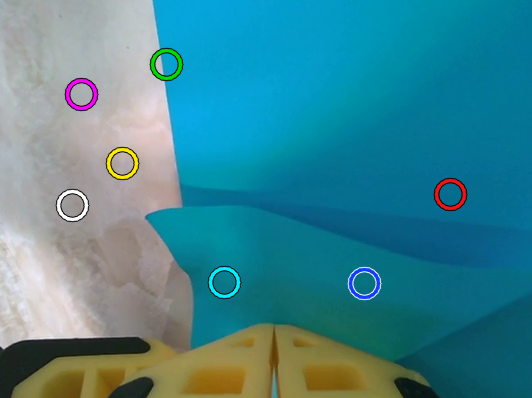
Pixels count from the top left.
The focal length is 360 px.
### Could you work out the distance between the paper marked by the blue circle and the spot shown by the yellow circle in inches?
3.4

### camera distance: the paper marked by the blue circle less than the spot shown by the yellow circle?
yes

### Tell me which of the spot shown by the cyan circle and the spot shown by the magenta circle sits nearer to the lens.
spot shown by the cyan circle

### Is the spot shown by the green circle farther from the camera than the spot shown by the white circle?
no

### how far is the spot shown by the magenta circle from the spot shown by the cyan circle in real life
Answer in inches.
3.2

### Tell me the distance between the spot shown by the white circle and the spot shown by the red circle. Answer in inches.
5.7

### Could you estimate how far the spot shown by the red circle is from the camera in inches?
2.3

